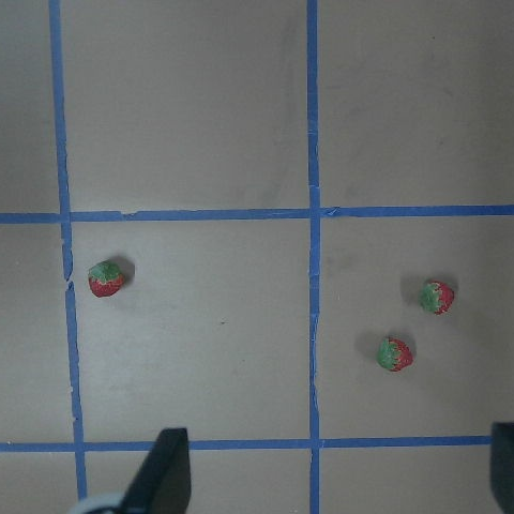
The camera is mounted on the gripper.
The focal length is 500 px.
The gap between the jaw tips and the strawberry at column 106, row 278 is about 363 millimetres.
